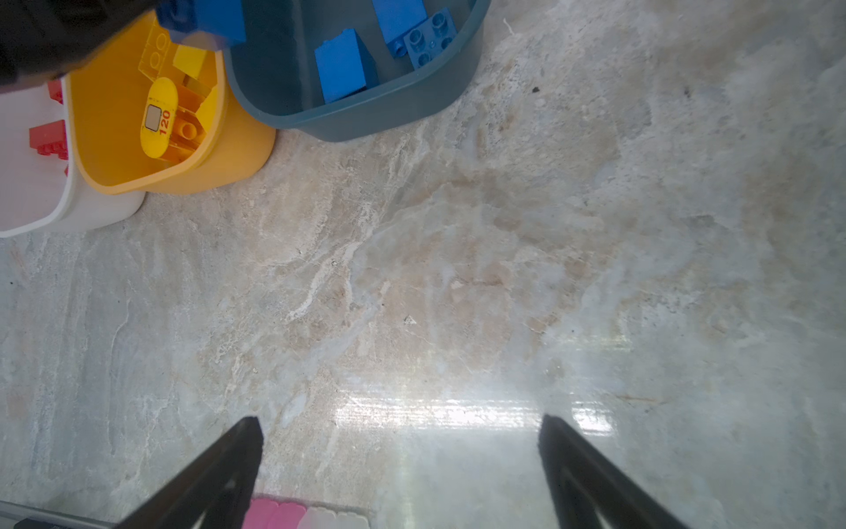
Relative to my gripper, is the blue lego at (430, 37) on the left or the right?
right
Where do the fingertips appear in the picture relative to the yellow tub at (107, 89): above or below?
below
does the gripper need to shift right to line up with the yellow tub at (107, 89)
no
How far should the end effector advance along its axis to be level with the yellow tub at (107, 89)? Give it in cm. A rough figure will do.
24 centimeters
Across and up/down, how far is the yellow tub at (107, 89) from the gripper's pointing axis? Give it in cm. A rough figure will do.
left 25 centimeters / up 10 centimeters
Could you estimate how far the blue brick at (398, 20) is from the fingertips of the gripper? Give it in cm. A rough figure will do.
23 centimeters
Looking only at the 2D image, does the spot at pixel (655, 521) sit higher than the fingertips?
no
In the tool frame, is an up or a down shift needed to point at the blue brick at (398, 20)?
up
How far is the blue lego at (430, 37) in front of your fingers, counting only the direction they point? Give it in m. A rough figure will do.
0.17 meters
